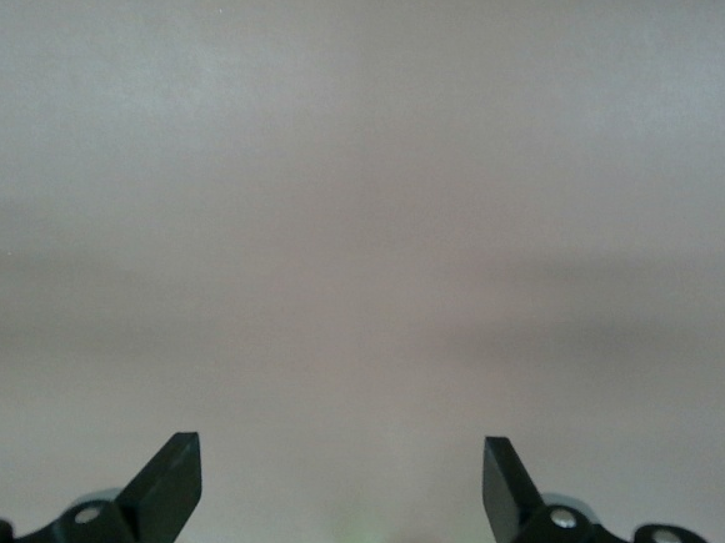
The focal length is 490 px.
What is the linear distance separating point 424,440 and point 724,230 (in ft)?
1.408

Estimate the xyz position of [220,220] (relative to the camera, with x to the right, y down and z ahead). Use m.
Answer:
(-0.161, -0.058, 0.556)

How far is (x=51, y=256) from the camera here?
57.6 cm

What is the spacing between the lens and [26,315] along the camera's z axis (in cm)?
59.7

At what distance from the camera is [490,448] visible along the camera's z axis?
0.463 ft

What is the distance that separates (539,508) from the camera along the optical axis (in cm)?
11.0

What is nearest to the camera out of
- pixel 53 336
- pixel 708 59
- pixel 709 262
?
pixel 708 59

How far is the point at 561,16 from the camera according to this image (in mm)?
482

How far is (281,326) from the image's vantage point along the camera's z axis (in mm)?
584

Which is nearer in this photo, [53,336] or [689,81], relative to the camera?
[689,81]

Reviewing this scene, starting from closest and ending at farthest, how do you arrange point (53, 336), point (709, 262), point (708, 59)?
point (708, 59)
point (709, 262)
point (53, 336)

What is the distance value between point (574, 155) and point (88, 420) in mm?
673

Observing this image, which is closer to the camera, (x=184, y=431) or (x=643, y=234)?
(x=643, y=234)

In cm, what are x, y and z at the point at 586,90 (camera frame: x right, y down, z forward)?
(23.7, -19.1, 49.9)

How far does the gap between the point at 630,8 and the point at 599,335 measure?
1.168 feet

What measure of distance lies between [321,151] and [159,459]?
0.439m

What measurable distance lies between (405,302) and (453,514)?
1.001 ft

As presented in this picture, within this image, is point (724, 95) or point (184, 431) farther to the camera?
point (184, 431)

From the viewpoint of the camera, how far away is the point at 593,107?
503 mm

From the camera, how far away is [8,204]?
0.564 meters

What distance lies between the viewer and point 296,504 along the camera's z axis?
647mm

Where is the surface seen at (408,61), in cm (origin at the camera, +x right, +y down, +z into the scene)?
(4.8, -22.0, 50.2)

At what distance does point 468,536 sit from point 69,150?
68.9 centimetres
